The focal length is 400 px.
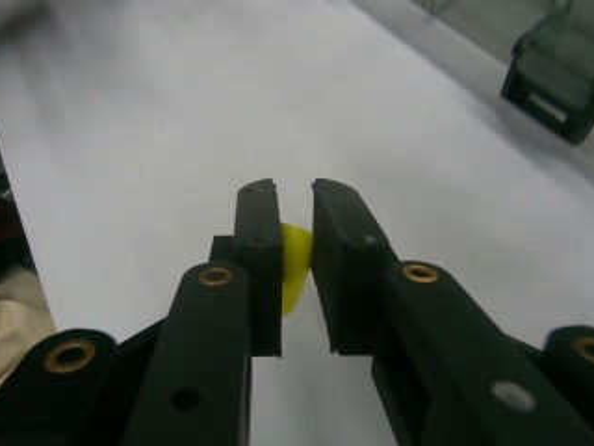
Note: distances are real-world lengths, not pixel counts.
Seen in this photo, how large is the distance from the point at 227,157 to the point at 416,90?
77 millimetres

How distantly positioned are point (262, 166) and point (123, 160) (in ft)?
0.243

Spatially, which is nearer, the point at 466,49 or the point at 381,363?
the point at 381,363

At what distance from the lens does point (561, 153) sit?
0.127 meters

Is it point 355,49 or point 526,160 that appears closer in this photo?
point 526,160

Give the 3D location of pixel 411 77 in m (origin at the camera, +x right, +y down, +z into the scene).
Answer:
(0.042, -0.053, 0.151)

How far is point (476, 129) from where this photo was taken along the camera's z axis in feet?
0.450

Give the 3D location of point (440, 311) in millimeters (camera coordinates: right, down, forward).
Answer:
(22, 14, 65)

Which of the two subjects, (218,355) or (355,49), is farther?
(355,49)

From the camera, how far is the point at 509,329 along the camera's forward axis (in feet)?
0.379

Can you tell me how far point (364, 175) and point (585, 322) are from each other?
75 millimetres

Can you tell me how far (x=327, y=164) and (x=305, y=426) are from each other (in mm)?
88

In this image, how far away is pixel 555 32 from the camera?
10.4cm

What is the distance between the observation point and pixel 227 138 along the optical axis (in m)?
0.169

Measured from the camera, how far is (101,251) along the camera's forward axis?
0.566 feet

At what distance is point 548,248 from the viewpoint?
0.391 ft

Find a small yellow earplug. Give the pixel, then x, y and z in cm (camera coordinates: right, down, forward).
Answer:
[296,266], at (0.0, 1.0, 9.5)

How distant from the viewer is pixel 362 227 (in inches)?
3.26
